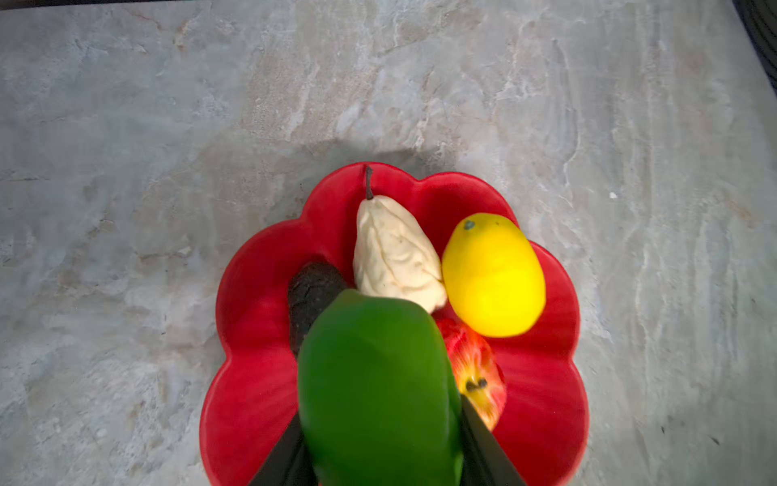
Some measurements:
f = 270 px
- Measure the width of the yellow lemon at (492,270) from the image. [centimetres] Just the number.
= 5.7
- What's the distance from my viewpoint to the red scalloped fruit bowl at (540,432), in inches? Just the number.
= 7.6
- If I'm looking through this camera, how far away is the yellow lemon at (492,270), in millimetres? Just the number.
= 156
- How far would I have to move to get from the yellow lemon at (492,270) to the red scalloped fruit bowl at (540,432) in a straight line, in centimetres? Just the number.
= 12.6
